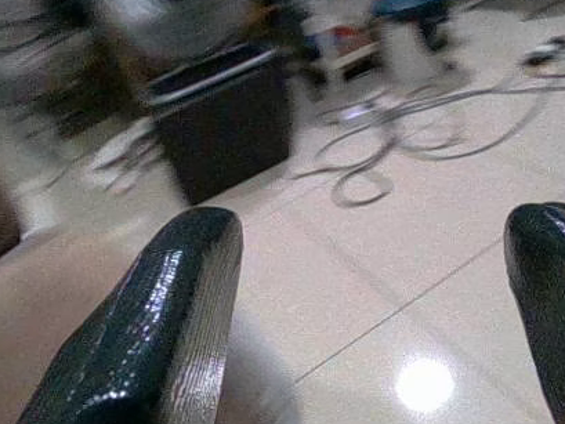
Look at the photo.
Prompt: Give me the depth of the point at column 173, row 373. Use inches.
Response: 2.6 in.

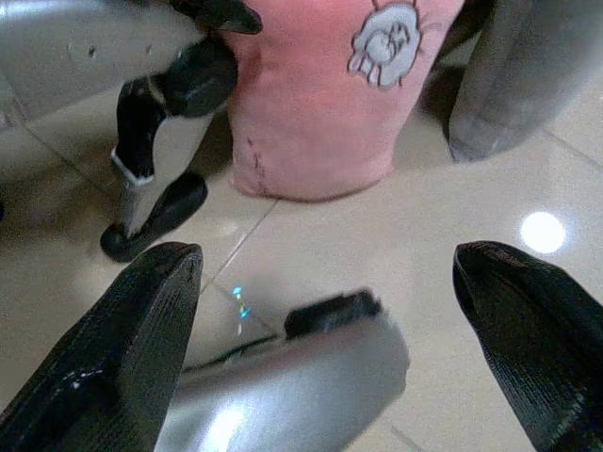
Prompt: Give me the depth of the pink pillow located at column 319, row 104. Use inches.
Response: 15.8 in.

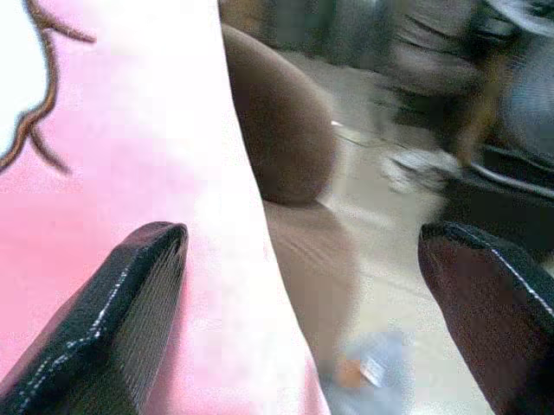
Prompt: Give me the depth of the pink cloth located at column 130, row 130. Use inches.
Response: 4.9 in.

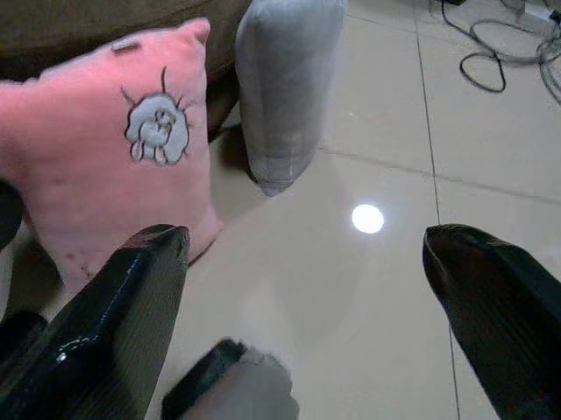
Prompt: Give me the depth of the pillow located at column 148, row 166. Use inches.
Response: 15.0 in.

